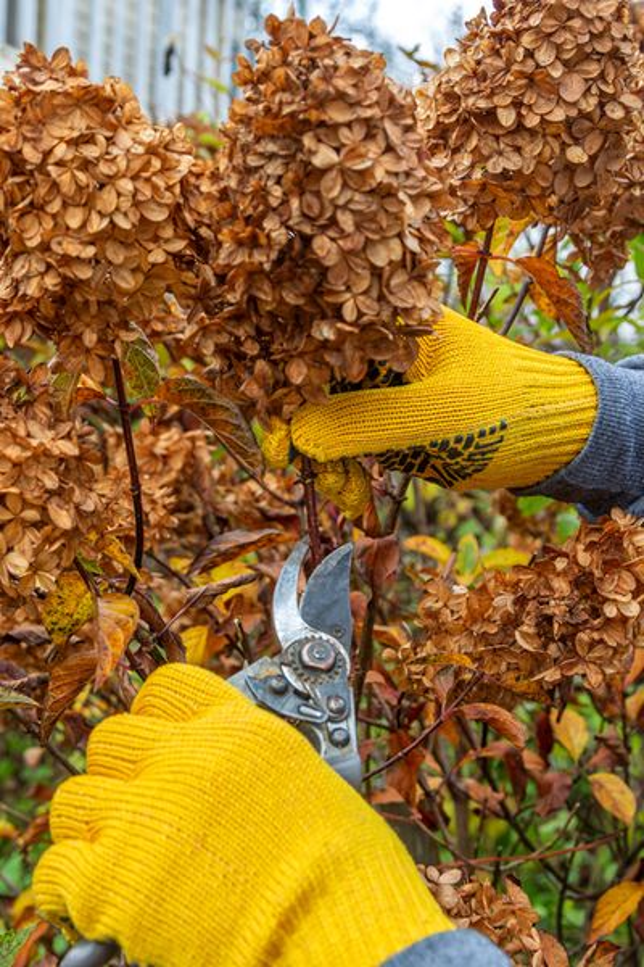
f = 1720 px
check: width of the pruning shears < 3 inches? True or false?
True
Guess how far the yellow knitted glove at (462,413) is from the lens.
34.3 inches
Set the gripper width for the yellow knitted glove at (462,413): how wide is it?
3.6 inches
